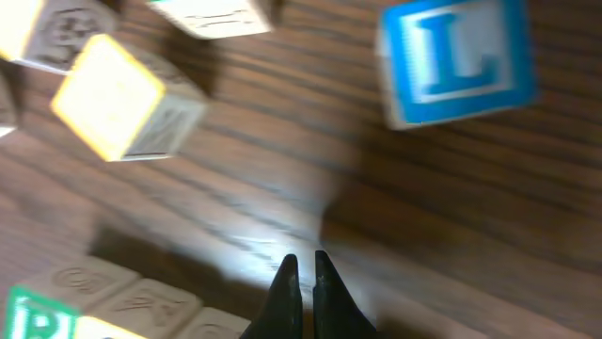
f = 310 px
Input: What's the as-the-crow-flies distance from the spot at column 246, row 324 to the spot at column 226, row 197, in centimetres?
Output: About 5.1 centimetres.
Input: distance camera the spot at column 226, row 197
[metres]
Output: Approximately 0.121 metres.
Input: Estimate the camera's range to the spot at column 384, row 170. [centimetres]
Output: Roughly 10.8 centimetres.
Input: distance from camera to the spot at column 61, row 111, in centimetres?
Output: Somewhere near 9.9 centimetres.
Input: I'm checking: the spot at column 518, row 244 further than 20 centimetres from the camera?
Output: No.
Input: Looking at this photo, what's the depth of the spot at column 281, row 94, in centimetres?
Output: Roughly 11.4 centimetres.
